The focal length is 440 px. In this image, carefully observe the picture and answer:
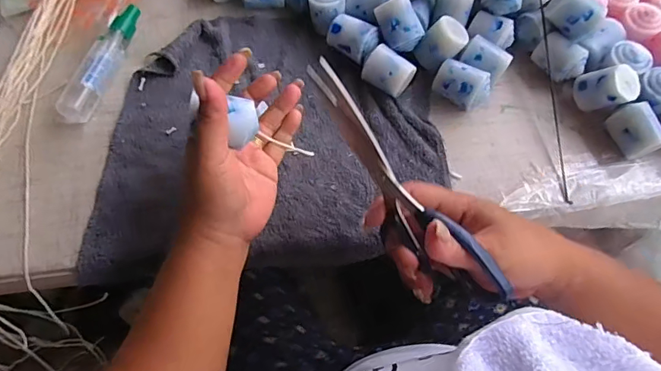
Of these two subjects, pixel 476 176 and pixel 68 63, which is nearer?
pixel 476 176

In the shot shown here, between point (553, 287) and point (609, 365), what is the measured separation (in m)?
0.076

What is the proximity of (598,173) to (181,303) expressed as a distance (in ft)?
1.241

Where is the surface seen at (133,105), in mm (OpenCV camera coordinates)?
(-190, -77, 422)

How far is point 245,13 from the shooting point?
47.1 cm

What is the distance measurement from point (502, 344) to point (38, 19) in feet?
1.695

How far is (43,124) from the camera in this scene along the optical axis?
1.373 ft

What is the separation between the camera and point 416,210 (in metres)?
0.276

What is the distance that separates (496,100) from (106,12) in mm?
416

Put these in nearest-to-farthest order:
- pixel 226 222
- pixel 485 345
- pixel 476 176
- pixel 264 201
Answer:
1. pixel 485 345
2. pixel 226 222
3. pixel 264 201
4. pixel 476 176

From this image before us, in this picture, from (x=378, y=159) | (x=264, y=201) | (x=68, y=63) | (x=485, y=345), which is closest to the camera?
(x=485, y=345)

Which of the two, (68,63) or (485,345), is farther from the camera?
(68,63)

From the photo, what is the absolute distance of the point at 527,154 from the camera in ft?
1.356

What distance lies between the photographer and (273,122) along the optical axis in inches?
14.20

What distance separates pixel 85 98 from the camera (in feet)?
1.336

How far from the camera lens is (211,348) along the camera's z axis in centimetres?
30.8

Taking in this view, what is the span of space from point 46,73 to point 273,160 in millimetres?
268

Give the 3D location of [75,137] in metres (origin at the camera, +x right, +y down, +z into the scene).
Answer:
(-0.241, -0.045, 0.415)

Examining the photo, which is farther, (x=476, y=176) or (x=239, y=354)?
(x=239, y=354)

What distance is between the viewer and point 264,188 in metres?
0.343

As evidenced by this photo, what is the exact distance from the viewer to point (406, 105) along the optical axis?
42.4 centimetres

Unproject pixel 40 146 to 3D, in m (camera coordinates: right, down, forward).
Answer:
(-0.271, -0.036, 0.408)

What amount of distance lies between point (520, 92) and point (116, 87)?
40.3 centimetres
